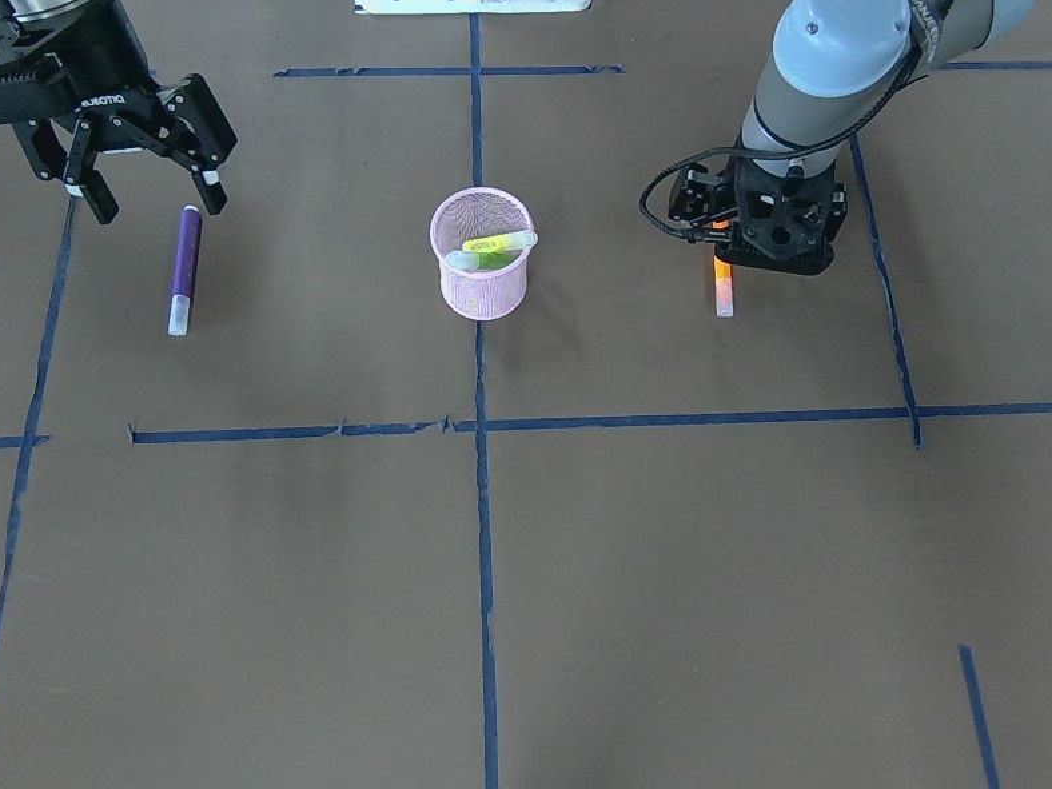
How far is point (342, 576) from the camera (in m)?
0.777
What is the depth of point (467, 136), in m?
0.961
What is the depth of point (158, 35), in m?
0.999
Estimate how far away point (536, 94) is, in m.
0.987
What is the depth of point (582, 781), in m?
0.721
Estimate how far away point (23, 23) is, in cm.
56.5
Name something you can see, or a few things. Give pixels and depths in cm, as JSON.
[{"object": "yellow highlighter pen", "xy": [489, 243], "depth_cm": 84.1}, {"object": "purple highlighter pen", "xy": [187, 252], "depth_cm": 88.1}, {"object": "pink mesh pen holder", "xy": [465, 215], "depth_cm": 85.7}]
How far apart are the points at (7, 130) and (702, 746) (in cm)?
88.3
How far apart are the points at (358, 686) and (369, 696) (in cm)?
1.2
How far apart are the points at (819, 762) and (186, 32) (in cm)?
93.9
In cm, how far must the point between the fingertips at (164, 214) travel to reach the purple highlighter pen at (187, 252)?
17.8
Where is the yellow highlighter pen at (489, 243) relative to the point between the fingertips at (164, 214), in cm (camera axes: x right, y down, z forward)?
24.2, 1.2, 13.1
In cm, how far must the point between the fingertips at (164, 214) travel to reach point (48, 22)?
17.5
